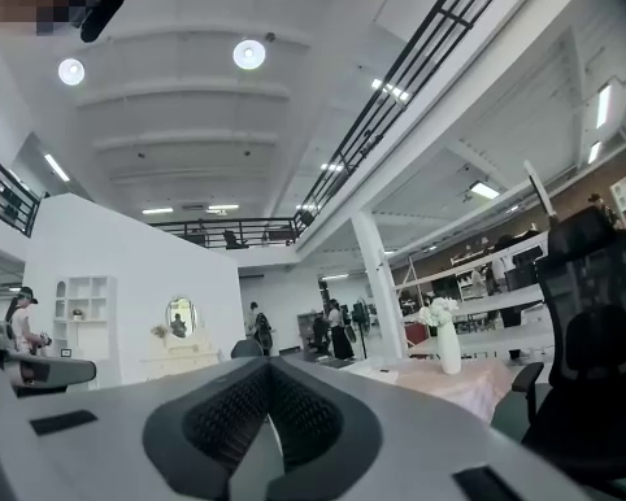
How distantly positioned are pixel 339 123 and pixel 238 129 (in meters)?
3.062

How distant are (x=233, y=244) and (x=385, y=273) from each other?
13.336ft

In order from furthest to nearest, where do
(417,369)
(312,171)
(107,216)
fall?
(312,171) > (107,216) > (417,369)

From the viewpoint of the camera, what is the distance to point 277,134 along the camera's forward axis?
551.7cm

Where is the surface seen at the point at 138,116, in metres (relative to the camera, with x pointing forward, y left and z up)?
(3.192, 4.262, 3.621)

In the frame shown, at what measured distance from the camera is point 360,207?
2.862 m

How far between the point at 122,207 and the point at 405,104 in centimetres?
885.2

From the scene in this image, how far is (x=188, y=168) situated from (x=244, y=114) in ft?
8.418

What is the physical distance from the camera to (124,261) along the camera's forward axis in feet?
6.768

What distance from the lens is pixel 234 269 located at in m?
2.887

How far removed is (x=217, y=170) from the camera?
5892 mm

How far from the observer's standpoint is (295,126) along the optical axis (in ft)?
15.453

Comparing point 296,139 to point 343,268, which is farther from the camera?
point 343,268

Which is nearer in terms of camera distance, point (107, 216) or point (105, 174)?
point (107, 216)

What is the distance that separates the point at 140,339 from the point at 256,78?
5.918m

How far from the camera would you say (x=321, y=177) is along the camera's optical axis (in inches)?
159.46

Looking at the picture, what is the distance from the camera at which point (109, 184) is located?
4253 mm

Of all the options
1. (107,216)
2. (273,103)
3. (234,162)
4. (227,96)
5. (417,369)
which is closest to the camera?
(417,369)

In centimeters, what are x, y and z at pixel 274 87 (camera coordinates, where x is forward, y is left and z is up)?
(412.7, 78.3, 418.5)

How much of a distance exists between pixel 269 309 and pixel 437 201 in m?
4.797

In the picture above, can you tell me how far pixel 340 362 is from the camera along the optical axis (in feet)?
11.726

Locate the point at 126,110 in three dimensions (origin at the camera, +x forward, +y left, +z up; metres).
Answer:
(2.893, 4.425, 3.682)

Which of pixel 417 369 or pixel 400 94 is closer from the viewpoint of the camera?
pixel 417 369
